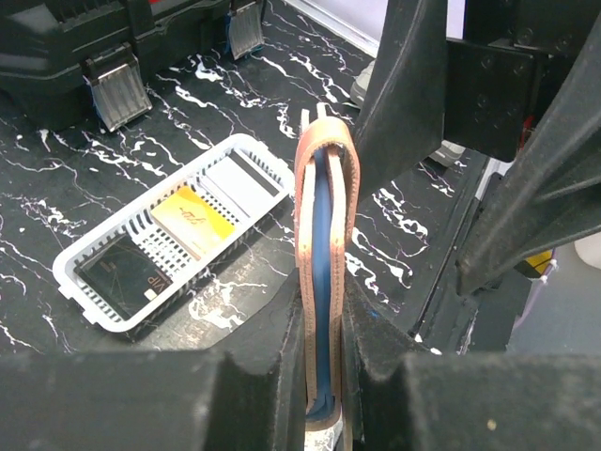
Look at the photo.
Scanning the photo from left to right, which object comes up first: the thin light-blue plastic credit card seen at 320,235 or the orange card seen at 189,214?
A. the orange card
B. the thin light-blue plastic credit card
A
If the robot turned its wrist camera as little as possible so that the orange card seen at 189,214 ended up dead centre, would it turn right or left?
A. right
B. left
B
Split the photo with one vertical cut so the black card seen at 121,272 and the thin light-blue plastic credit card seen at 320,235 land in different parts: is the black card seen at 121,272 in the right or left part?
A. right
B. left
B
